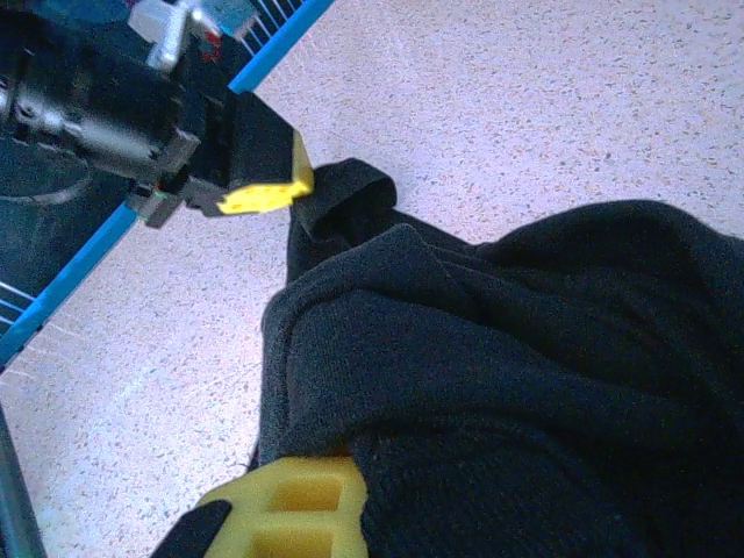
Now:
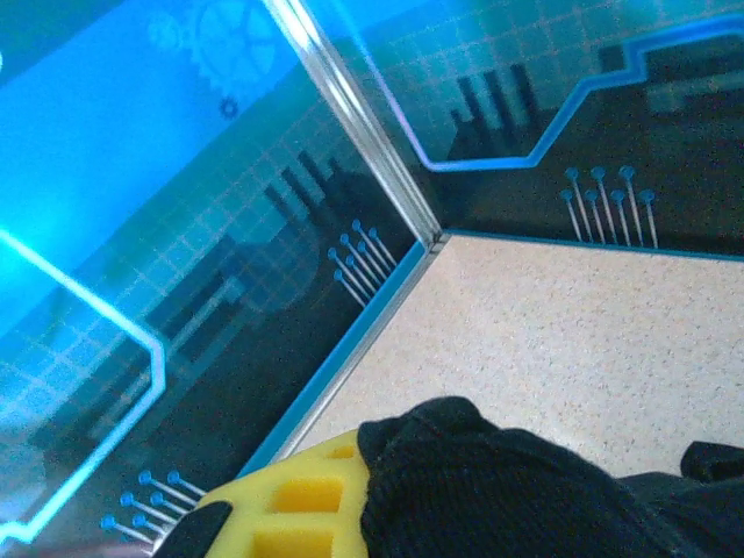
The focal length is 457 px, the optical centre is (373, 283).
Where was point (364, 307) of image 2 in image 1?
[252, 56]
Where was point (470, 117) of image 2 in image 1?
out of view
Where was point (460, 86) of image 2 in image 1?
out of view
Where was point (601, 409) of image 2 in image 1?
[563, 120]
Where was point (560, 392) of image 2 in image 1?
[502, 107]
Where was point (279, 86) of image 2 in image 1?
out of view
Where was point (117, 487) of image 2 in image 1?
out of view
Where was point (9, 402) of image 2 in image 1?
out of view
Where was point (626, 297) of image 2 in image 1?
out of view
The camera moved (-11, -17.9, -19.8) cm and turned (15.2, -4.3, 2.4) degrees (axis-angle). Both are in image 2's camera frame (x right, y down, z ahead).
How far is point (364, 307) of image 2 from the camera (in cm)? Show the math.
In image 1: (252, 56)
Lens distortion: small
Corrected for the turn = (252, 56) rotated by (-15.2, 4.3, -2.4) degrees = (291, 199)
Disparity in y = 199 - 307 = -108 px
Pixels from centre = 199 - 283 = -84 px
Depth = (focal length · move down - pixels from centre · move ahead) / disparity = (457 · (-17.9) - (-84) · (-19.8)) / (-108) = (-8180.3 - 1663.2) / (-108) = -9843.5 / (-108) = 91.1 cm
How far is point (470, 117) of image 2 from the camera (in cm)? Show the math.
In image 1: out of view, so can't triangulate
Depth by eye ≈ 67.1 cm
